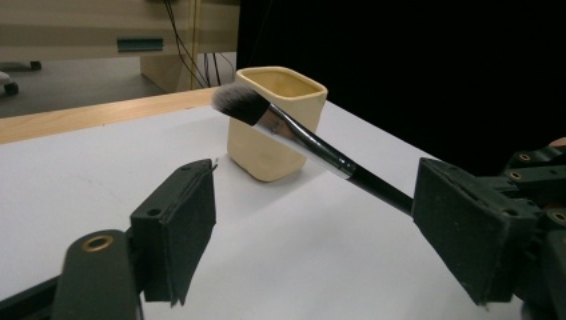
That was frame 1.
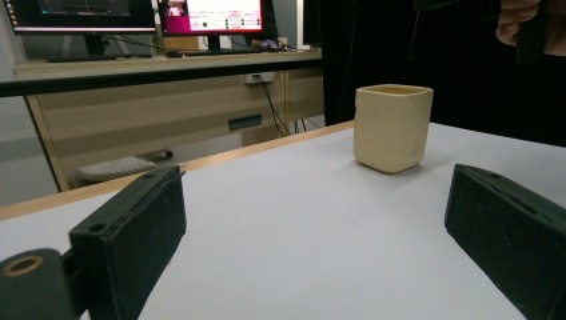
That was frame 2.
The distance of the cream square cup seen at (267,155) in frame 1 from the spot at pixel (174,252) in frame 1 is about 24 cm.
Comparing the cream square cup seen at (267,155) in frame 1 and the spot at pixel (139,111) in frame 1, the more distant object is the spot at pixel (139,111) in frame 1.
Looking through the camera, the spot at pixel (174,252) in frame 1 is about 7 cm away.
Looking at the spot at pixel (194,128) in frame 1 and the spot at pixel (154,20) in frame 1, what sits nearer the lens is the spot at pixel (194,128) in frame 1.
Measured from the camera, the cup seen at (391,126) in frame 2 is 37 cm away.
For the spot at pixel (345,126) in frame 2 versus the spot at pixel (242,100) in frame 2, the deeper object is the spot at pixel (242,100) in frame 2.
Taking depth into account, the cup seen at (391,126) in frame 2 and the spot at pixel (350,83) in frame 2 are 117 cm apart.
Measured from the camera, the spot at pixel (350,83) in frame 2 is 147 cm away.
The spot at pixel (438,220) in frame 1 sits 9 cm from the camera.
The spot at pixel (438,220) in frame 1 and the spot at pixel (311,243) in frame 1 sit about 20 cm from each other.
